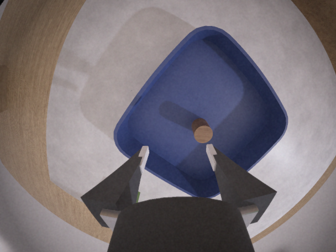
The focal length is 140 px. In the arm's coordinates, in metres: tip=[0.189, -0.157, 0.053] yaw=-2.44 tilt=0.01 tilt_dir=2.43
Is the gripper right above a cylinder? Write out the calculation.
Cylinder: at (201, 130)
Where the gripper would land: (176, 123)
Error right in the picture ≈ 0.035 m
Error up in the picture ≈ 0.002 m
Picture right, in the arm's axes = (cos(yaw), sin(yaw)) = (cos(-2.44), sin(-2.44)) = (-0.764, -0.645)
Picture up, in the arm's axes = (-sin(yaw), cos(yaw)) = (0.645, -0.764)
Move = error right × picture right + error up × picture up = 0.035 × (-0.764, -0.645) + 0.002 × (0.645, -0.764) = (-0.025, -0.024) m
Target = tip + move = (0.189, -0.157) + (-0.025, -0.024) = (0.164, -0.181) m
Distance to move = √((-0.025)² + (-0.024)²) = 0.035 m
Lined up (within 0.02 m)? 0.035 ≥ 0.02, so no
